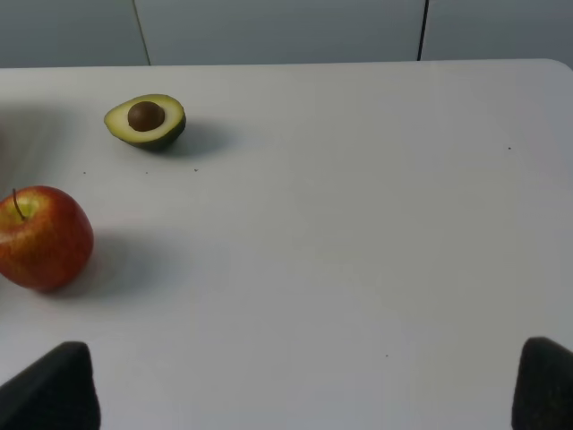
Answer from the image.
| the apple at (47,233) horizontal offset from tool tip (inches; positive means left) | 7.0 |
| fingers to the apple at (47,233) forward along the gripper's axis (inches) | 11.3 |
